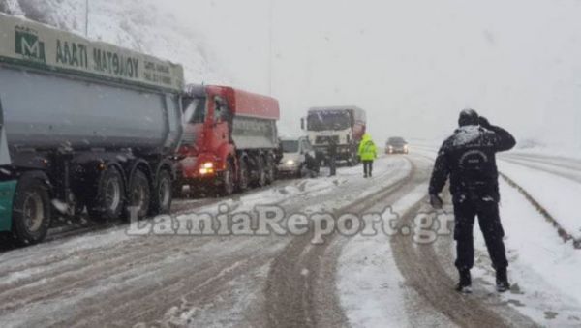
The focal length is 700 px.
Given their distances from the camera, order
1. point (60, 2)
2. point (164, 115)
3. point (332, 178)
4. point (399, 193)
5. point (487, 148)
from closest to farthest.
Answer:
point (487, 148), point (164, 115), point (399, 193), point (332, 178), point (60, 2)

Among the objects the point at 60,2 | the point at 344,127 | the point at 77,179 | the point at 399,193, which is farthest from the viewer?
the point at 60,2

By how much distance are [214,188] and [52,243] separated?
9.01 metres

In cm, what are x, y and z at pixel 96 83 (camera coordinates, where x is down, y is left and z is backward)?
(-141, 341, -1234)

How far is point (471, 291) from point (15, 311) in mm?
4279

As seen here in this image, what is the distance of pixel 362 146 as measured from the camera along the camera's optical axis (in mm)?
26734

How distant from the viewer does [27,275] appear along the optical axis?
26.2 ft

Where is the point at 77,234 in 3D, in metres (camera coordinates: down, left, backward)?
(1.18, 3.56, -11.77)

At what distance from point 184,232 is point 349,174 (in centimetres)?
1785

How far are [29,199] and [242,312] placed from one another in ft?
18.5

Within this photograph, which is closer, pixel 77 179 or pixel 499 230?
pixel 499 230

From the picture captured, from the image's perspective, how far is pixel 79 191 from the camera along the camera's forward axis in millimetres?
12461

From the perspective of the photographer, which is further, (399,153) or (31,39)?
(399,153)

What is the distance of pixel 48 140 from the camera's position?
35.9 feet

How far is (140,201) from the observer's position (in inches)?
561

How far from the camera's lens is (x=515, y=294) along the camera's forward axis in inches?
267

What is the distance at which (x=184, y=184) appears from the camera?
19.3 meters

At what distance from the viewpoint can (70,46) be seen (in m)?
11.4

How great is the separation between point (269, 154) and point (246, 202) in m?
7.60

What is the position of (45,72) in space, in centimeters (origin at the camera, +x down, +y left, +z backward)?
(-140, 374, -1070)

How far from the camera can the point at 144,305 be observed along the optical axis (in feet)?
21.1

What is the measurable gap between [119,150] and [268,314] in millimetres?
8321

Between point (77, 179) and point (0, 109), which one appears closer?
point (0, 109)
